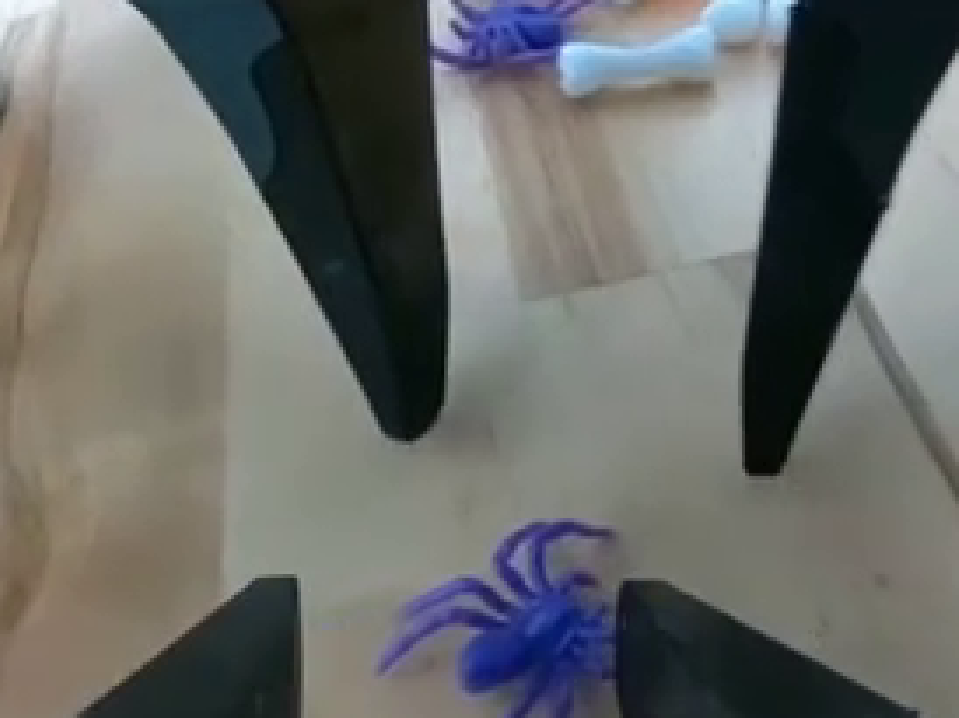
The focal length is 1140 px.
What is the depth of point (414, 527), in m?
0.140
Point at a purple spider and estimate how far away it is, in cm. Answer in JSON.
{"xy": [540, 628], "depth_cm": 12.5}
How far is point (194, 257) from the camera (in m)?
0.187
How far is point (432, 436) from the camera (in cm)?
14.9
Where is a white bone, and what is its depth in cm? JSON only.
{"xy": [673, 57], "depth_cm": 18.4}
